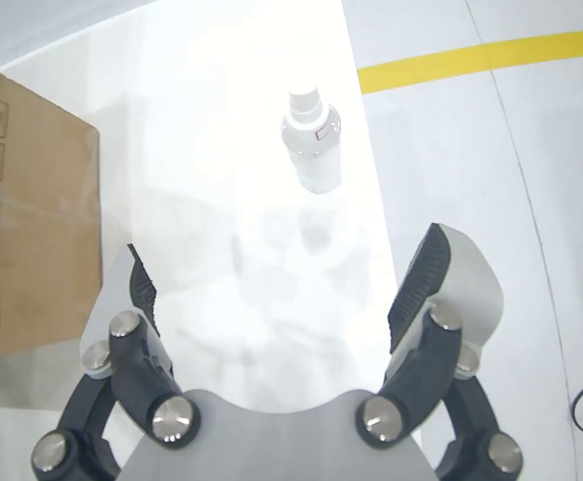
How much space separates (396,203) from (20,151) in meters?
0.800

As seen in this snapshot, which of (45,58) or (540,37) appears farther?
(540,37)

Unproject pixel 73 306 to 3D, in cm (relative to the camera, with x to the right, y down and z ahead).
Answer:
(-21.0, 6.5, 27.1)

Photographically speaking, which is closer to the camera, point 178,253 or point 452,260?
point 452,260

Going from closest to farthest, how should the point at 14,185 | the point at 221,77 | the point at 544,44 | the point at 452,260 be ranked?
1. the point at 452,260
2. the point at 14,185
3. the point at 221,77
4. the point at 544,44

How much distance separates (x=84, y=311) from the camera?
11.13 inches

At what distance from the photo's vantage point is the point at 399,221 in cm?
81.2

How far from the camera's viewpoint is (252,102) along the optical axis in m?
0.284

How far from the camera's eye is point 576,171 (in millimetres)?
731

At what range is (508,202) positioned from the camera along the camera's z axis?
759 millimetres

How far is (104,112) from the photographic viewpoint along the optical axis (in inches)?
12.49

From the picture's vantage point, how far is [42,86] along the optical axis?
13.40 inches

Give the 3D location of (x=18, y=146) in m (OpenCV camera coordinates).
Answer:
(-0.238, -0.080, 0.227)

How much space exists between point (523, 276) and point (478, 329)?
2.869 feet

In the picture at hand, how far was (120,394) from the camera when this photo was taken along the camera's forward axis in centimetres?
6.7

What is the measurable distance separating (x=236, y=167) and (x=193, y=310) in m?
0.147

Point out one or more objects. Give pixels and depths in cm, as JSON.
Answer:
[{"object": "bottle", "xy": [311, 139], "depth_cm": 16.7}]

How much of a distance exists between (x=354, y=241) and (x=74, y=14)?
1717mm
